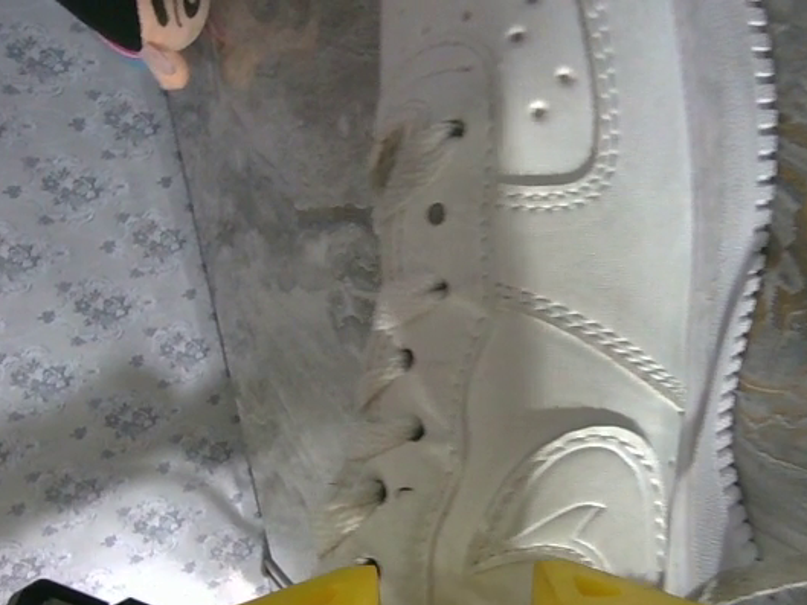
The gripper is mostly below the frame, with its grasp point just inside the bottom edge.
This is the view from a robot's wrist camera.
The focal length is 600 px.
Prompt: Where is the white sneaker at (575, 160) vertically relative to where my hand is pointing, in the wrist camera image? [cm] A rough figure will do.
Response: Up: 6 cm.

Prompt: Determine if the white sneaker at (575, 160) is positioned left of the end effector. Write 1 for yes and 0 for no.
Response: 0

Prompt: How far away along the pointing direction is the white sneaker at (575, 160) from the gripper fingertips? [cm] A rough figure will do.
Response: About 4 cm.

